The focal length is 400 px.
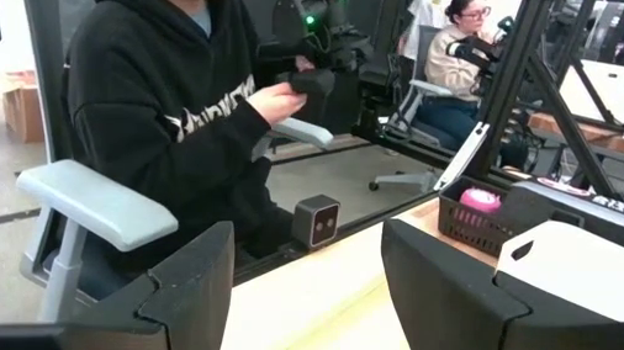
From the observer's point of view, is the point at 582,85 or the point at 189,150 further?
the point at 582,85

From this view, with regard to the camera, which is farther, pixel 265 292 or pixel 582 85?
pixel 582 85

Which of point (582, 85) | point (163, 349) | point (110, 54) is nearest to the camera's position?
point (163, 349)

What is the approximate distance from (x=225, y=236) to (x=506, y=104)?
2.393 ft

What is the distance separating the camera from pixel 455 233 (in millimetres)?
536

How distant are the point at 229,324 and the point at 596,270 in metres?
0.353

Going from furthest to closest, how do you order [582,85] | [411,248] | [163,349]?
1. [582,85]
2. [411,248]
3. [163,349]

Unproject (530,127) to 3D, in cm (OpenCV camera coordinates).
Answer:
(89.1, -19.4, 171.4)

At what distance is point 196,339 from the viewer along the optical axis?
0.232ft

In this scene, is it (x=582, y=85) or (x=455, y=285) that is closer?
(x=455, y=285)

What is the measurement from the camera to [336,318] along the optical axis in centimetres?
37.7

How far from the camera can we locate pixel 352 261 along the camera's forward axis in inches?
18.20

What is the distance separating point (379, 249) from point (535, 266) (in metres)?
0.166

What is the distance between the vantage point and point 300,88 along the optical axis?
56.1cm

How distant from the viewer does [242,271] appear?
0.411m

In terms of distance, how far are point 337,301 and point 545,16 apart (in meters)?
0.564

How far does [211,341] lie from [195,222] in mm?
517

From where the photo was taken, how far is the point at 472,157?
71.6 cm

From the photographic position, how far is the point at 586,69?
5.695 feet

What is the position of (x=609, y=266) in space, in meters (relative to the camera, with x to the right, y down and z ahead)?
(0.282, 0.088, 0.402)

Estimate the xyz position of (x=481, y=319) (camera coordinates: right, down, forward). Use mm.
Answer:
(27, 23, 66)

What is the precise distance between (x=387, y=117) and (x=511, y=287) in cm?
86.2

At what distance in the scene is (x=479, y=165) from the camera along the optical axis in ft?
2.465
